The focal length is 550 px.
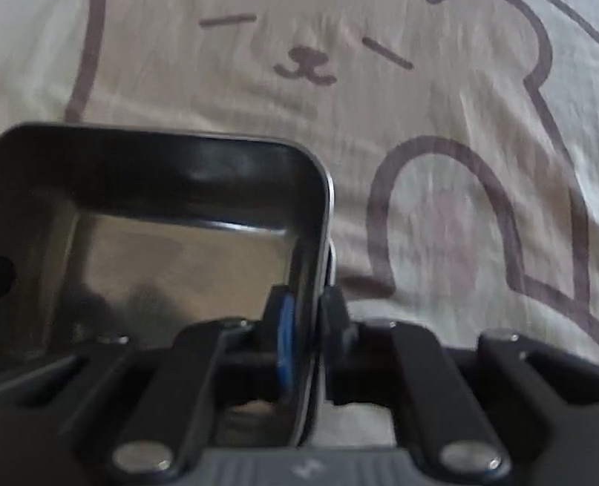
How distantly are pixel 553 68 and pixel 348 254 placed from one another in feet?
0.69

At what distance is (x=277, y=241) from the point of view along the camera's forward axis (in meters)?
0.18

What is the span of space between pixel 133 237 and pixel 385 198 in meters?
0.15

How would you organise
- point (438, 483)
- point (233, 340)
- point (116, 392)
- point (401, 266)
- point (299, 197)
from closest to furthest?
point (438, 483), point (116, 392), point (233, 340), point (299, 197), point (401, 266)

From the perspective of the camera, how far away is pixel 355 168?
0.30 m

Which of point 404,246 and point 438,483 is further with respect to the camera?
point 404,246

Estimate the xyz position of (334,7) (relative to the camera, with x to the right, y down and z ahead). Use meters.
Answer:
(0.023, -0.153, 0.338)

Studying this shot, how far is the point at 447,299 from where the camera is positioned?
27.9 cm

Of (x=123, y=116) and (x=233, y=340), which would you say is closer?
(x=233, y=340)

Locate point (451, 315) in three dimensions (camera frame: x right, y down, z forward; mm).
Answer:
(78, 38, 276)

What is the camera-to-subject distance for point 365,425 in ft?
0.82

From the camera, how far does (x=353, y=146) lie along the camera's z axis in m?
0.30

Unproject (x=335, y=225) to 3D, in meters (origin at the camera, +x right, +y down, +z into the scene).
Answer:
(0.019, -0.009, 0.285)

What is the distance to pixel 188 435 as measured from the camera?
6.4 cm

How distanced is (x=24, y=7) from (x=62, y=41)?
0.05 meters

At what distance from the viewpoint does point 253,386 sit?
95mm

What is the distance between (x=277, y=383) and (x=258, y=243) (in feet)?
0.30

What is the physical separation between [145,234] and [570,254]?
23.7 centimetres

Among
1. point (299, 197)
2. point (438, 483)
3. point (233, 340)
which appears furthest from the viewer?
point (299, 197)

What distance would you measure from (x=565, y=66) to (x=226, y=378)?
0.36 metres

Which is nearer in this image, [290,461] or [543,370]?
[290,461]

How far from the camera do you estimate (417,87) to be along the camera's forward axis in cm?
32.3

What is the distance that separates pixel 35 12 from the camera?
0.31 meters
